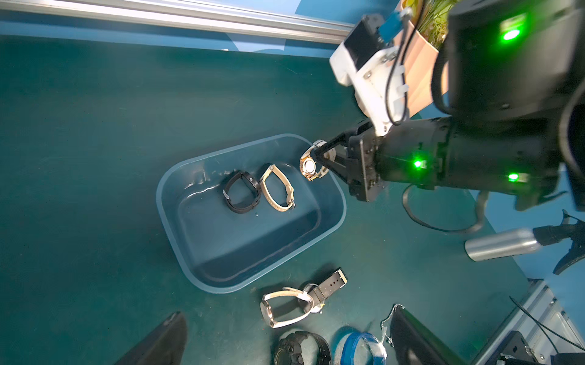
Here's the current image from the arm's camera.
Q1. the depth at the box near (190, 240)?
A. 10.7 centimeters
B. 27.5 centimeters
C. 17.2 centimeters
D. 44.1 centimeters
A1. B

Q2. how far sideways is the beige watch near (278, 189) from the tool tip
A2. Left 1.8 centimeters.

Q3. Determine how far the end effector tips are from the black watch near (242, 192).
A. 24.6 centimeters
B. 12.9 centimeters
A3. A

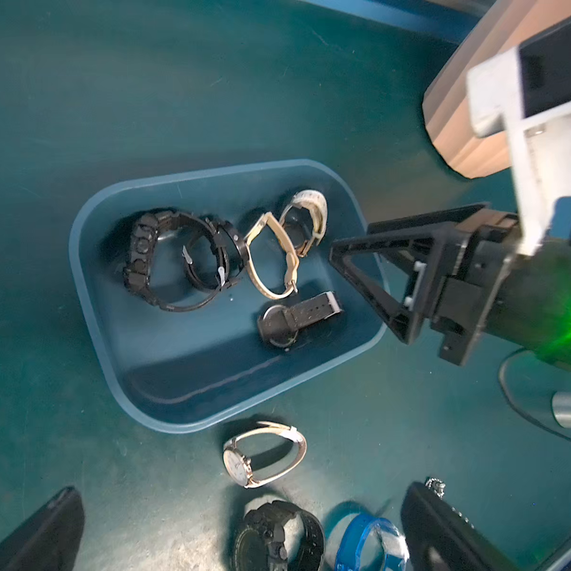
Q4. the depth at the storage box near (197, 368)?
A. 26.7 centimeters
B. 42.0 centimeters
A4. A

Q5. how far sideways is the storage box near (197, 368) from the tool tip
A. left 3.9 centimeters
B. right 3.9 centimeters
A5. A

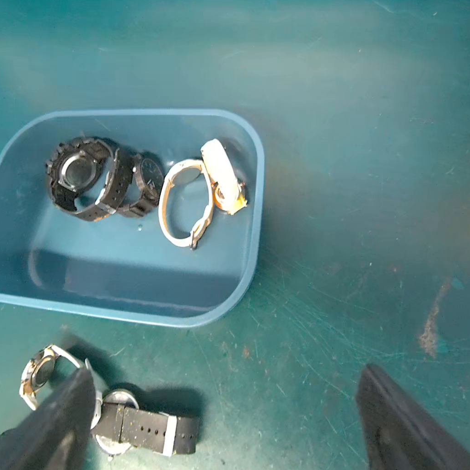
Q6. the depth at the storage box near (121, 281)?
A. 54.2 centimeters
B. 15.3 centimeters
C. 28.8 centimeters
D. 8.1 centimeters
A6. C

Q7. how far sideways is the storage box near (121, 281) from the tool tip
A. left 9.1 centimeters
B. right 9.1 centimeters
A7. A

